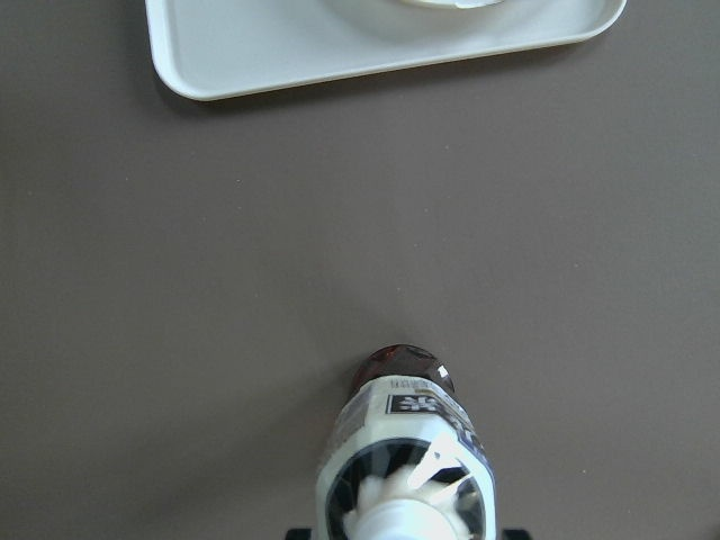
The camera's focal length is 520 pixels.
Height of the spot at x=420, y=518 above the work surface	19.5 centimetres
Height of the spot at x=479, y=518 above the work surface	17.3 centimetres
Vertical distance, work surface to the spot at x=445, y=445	16.7 centimetres
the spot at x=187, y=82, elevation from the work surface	0.0 centimetres
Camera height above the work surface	34.5 centimetres
